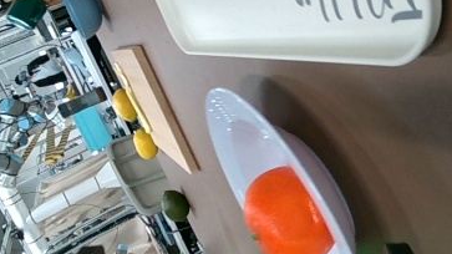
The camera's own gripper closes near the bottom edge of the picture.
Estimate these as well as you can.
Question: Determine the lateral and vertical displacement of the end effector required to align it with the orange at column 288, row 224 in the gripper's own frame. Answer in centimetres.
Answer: Right 2 centimetres / down 6 centimetres.

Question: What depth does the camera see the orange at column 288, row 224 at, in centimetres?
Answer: Approximately 33 centimetres.

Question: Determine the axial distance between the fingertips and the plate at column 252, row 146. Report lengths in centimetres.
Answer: Approximately 26 centimetres.

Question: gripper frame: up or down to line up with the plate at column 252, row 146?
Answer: Down.

